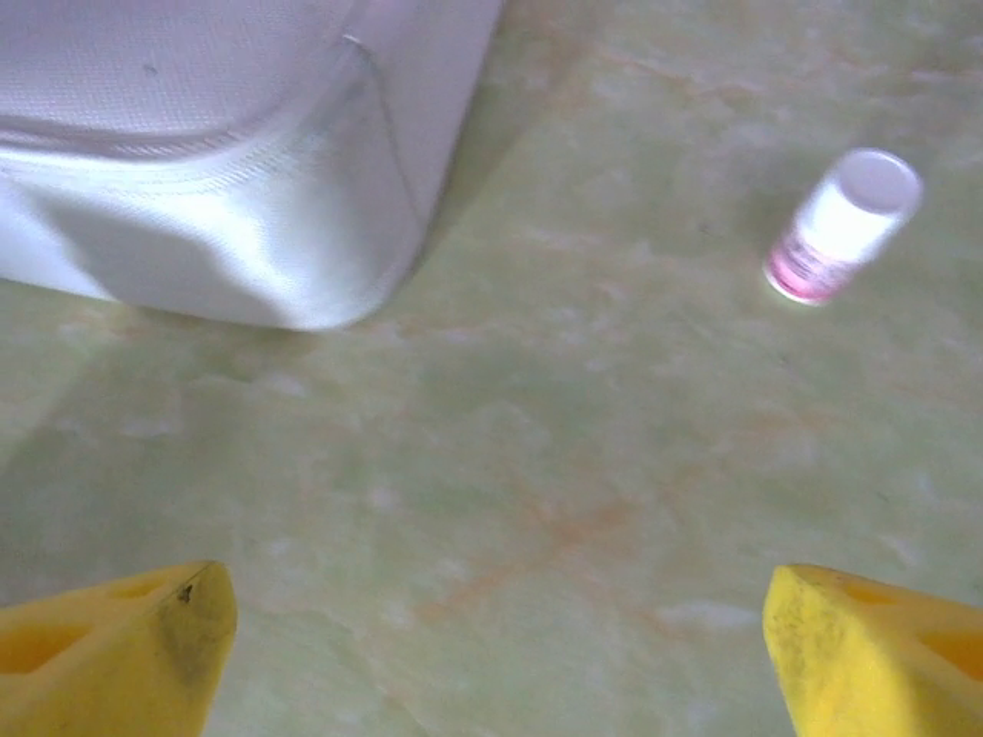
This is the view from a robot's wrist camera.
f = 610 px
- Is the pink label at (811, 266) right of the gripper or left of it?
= right
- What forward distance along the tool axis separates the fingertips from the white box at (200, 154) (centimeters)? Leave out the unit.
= 7.9
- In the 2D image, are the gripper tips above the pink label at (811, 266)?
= no
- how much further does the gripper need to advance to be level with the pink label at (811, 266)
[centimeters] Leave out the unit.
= 12.6
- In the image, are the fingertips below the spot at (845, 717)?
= no
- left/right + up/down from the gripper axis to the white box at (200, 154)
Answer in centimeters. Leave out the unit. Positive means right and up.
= -7.2, 4.7
